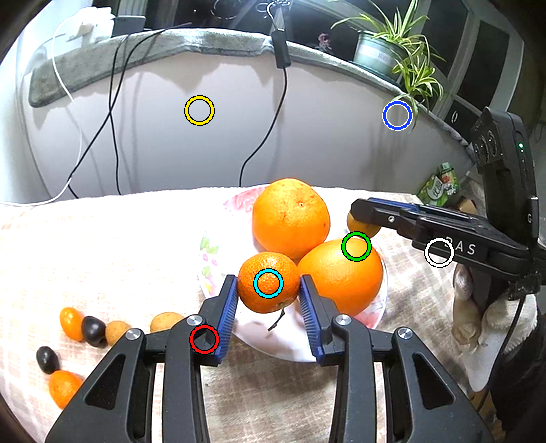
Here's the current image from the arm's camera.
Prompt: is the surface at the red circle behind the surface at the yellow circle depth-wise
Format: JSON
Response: {"estimate": false}

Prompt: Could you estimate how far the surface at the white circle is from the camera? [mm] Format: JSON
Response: {"estimate_mm": 90}

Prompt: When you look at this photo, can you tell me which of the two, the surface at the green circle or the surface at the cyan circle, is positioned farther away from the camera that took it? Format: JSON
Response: {"estimate": "surface at the green circle"}

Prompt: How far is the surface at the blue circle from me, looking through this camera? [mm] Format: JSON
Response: {"estimate_mm": 391}

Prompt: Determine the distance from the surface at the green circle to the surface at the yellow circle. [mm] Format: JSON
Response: {"estimate_mm": 312}

